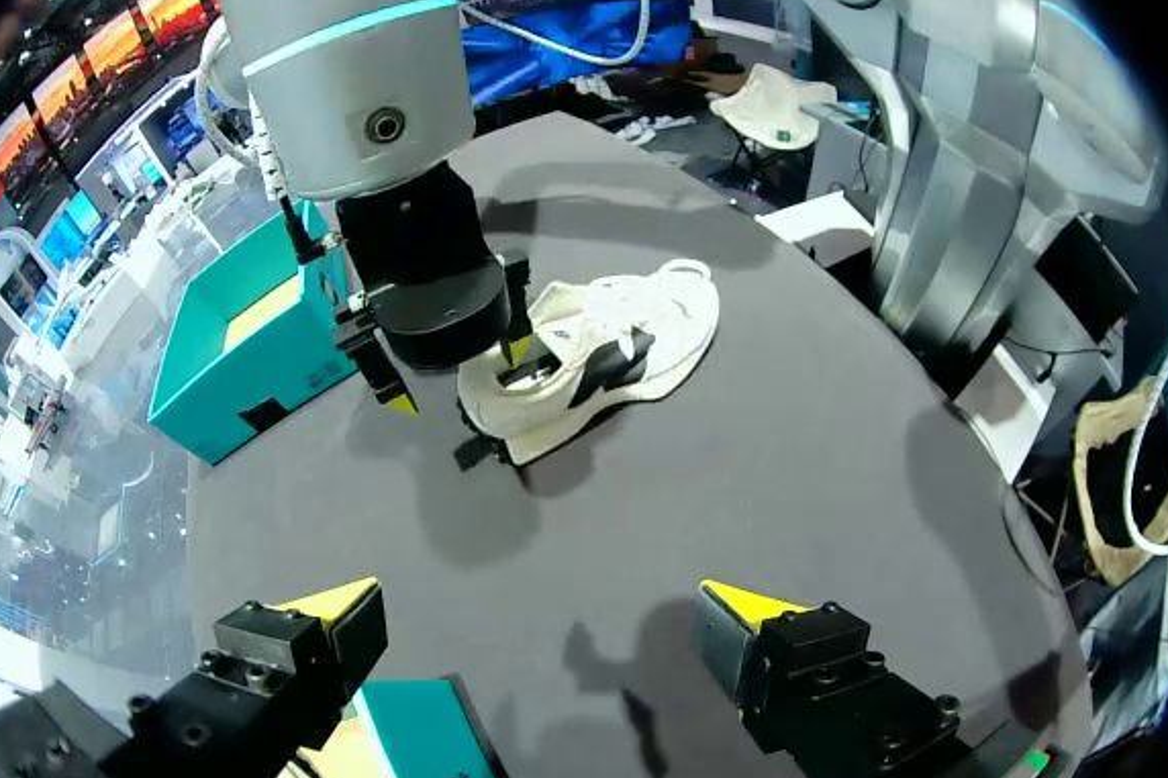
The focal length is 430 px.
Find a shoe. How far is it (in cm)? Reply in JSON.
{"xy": [621, 337], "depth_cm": 37.7}
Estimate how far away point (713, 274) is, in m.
0.502
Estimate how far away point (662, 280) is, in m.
0.422
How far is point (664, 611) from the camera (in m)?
0.329
